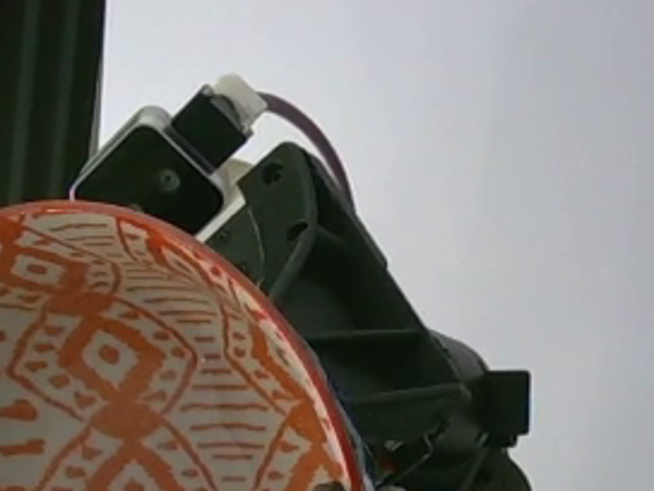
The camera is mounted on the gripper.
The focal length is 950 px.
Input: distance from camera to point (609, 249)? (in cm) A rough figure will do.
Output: 78 cm
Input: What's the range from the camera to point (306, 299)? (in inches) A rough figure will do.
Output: 11 in
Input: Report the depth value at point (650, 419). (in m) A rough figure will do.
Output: 0.78 m
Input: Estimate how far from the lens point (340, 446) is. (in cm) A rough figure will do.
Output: 15 cm
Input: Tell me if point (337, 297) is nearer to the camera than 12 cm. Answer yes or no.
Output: No
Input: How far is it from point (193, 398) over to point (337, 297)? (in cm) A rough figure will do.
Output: 10 cm
